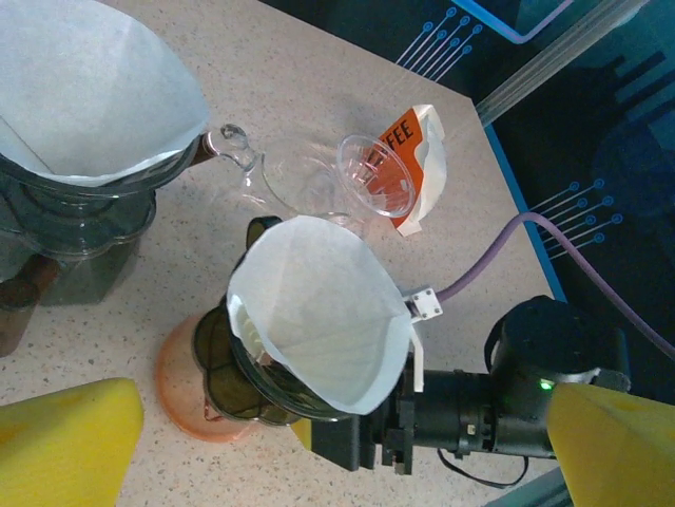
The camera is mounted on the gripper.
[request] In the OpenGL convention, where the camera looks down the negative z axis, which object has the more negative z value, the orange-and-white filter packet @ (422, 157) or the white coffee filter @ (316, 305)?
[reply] The orange-and-white filter packet
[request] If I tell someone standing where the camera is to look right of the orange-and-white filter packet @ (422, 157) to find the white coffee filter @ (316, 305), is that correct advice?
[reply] No
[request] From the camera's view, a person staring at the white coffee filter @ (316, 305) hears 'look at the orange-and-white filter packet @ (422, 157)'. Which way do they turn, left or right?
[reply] Right
